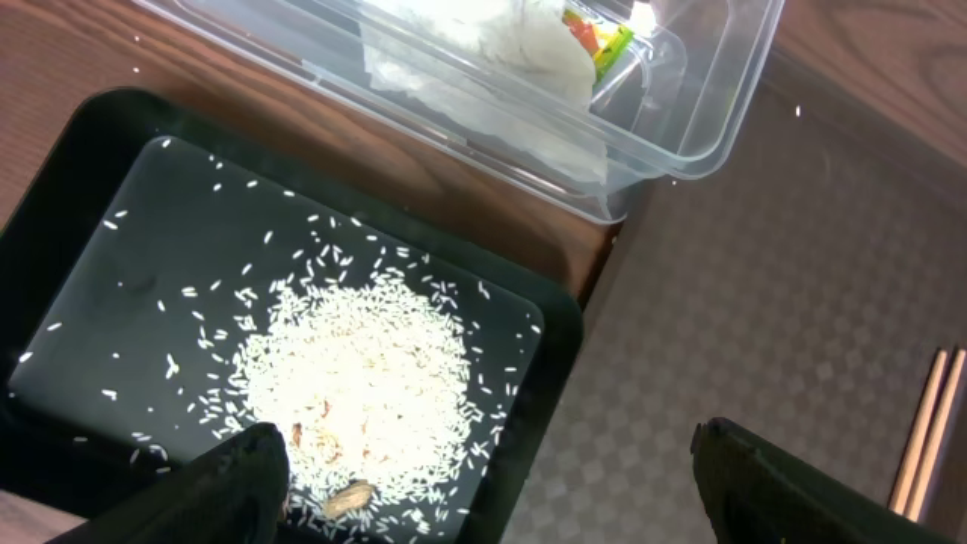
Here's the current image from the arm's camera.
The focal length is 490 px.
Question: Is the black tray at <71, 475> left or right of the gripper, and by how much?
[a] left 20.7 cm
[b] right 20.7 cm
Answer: a

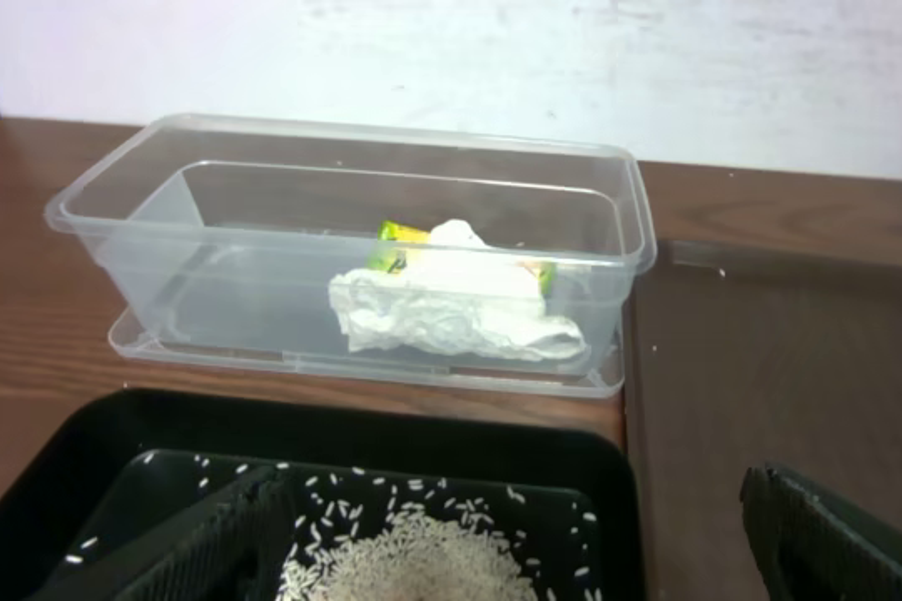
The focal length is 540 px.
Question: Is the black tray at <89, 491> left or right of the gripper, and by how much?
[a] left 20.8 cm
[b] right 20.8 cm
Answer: a

